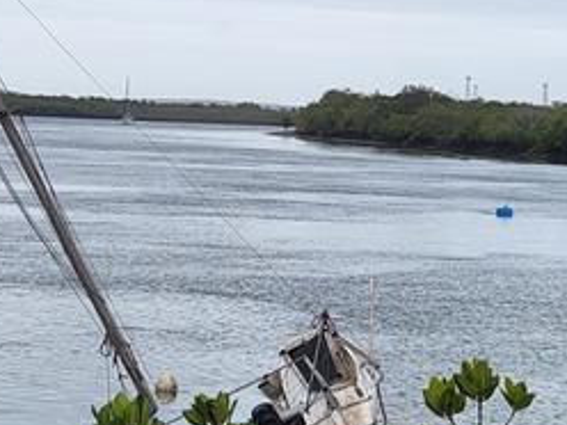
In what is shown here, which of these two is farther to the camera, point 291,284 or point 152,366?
point 291,284

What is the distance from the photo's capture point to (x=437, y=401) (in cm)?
601

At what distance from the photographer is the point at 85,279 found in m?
19.2

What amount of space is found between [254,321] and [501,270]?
21.1 metres

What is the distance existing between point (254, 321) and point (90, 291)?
1197 inches

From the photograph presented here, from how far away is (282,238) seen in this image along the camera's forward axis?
78.0 metres

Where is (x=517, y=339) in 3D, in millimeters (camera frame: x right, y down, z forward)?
(6795, 3694, 48444)

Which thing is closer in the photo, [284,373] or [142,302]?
[284,373]

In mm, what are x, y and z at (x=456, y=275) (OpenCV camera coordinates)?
(6763, 2475, 65307)

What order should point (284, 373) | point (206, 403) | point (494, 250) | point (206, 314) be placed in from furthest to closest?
point (494, 250), point (206, 314), point (284, 373), point (206, 403)

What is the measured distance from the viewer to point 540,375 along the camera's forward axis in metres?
42.4

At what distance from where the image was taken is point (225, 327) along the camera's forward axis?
4771cm

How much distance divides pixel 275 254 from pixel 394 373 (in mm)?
28090

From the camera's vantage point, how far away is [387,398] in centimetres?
3843

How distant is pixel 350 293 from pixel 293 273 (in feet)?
21.2

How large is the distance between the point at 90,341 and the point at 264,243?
30.5m

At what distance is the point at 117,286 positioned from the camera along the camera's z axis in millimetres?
55320

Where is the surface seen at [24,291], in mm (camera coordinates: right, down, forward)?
(-8633, 2629, 54276)

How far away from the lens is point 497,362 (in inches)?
1710

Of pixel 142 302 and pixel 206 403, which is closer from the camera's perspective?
pixel 206 403

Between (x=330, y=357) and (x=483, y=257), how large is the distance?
39632mm

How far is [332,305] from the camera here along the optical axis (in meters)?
53.7

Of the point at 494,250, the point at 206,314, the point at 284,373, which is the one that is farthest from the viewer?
the point at 494,250
